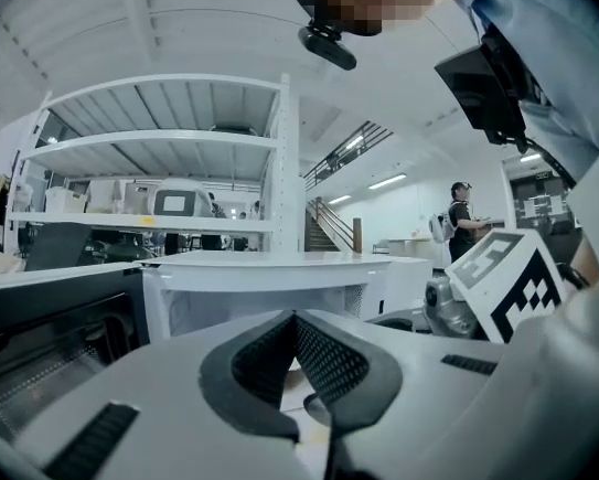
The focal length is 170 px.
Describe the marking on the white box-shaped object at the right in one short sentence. It has black, blocky square patterns like fiducial markers.
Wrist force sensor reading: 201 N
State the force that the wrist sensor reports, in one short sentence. The wrist force sensor reads 201 N.
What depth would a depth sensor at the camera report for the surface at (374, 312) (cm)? 24.2
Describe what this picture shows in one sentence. A wide-angle view past a dark-tipped gripper shows a bright indoor workspace with a metal shelving unit on the left, a staircase in the background and a person standing on the right.
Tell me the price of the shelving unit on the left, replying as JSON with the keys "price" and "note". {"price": null, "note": "The price can't be told from the photo."}
